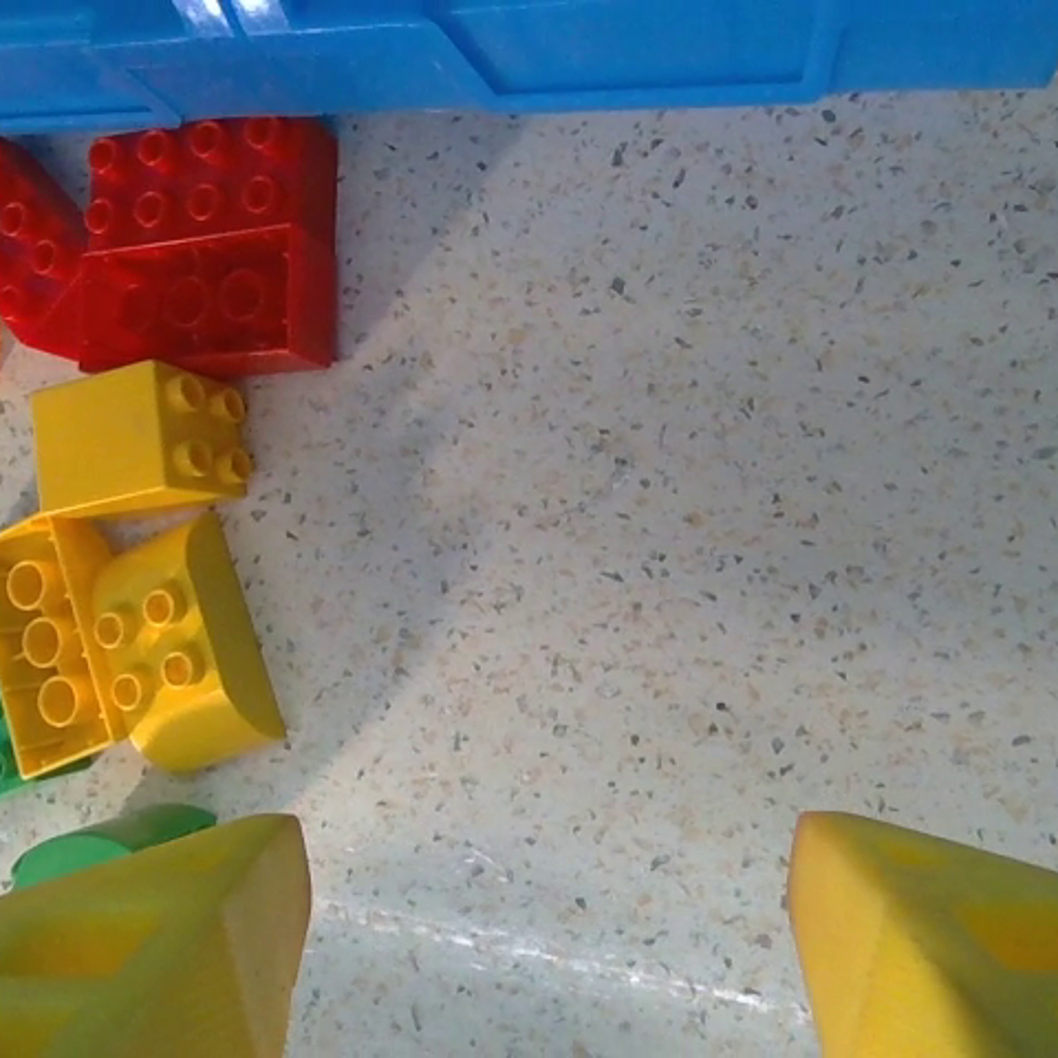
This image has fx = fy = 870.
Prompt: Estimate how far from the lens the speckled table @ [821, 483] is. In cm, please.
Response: The depth is 18.8 centimetres.

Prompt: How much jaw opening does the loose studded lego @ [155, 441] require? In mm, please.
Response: That'd be about 49 millimetres.

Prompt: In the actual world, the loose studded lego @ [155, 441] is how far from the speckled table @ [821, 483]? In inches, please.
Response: ~6.0 inches

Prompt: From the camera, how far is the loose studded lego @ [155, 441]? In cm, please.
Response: About 20.2 centimetres.

